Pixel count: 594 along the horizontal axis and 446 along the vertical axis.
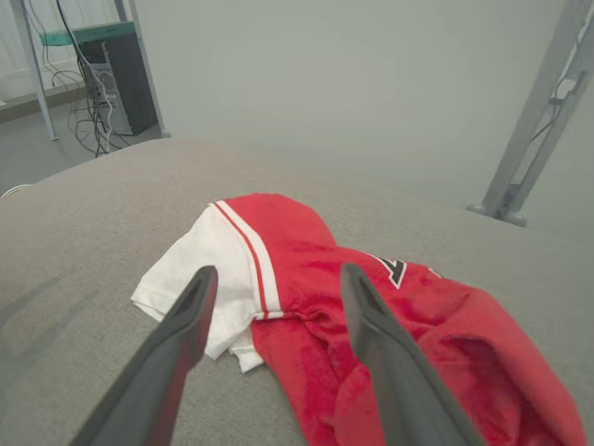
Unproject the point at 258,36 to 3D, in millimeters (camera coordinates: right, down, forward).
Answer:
(-89, -426, 725)

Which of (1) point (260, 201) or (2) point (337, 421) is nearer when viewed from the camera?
(2) point (337, 421)

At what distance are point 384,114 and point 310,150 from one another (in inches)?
7.96

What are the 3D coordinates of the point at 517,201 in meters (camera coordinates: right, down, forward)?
(0.440, -0.042, 0.641)

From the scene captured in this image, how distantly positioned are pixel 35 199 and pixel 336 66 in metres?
0.606

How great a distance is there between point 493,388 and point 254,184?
36.8 centimetres

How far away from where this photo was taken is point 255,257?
24.4 cm

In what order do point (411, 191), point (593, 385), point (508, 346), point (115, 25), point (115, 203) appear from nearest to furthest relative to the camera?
point (508, 346)
point (593, 385)
point (115, 203)
point (411, 191)
point (115, 25)

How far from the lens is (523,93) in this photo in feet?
1.807

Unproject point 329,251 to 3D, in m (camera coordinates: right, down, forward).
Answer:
(0.026, 0.024, 0.249)

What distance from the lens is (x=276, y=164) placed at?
0.516m

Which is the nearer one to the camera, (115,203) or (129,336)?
(129,336)

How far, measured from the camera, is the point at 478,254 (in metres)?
0.328

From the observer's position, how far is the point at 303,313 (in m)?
0.209

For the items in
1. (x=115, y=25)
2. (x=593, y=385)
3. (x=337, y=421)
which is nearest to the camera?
(x=337, y=421)

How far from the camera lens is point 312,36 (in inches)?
26.40

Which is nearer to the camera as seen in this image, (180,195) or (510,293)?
(510,293)

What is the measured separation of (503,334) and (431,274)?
10.9 centimetres

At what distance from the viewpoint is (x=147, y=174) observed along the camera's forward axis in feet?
1.552

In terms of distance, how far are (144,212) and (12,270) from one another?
0.153 meters

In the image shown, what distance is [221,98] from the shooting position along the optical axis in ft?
2.829

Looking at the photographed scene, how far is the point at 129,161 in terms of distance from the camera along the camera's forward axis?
525 millimetres

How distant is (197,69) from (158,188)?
0.568 metres
